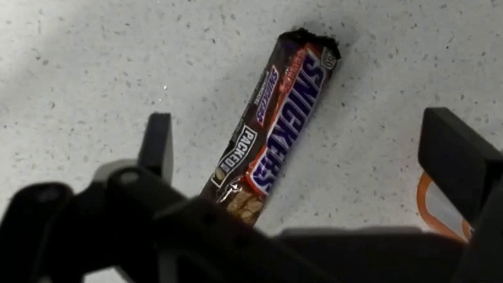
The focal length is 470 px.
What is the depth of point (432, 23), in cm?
27.2
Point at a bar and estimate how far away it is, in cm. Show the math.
Location: (273, 124)
Edge pixels: (245, 108), (299, 135)
Span in pixels = √((299 − 245)² + (135 − 108)²) = 60 px
Real span ≈ 3.1 cm
Distance from the camera = focal length × real span / span in pixels = 470 × 3.1 / 60 = 24.3 cm
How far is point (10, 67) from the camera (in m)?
0.25
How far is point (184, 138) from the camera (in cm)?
26.4
